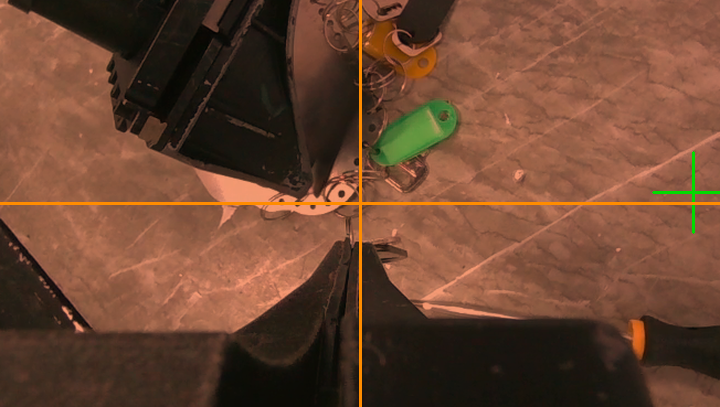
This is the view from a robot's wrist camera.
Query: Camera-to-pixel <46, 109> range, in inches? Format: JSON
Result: {"result_in": 13.1}
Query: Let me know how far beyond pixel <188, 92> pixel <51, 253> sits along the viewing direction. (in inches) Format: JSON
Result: {"result_in": 5.5}
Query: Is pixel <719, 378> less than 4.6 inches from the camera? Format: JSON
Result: {"result": false}
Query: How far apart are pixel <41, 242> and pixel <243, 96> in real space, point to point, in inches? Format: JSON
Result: {"result_in": 8.3}
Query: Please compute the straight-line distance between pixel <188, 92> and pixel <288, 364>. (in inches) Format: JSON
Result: {"result_in": 6.0}
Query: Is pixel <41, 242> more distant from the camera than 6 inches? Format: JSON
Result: {"result": true}
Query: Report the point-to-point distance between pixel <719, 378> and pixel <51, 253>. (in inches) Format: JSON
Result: {"result_in": 14.5}
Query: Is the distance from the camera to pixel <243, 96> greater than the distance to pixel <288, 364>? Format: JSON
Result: {"result": true}
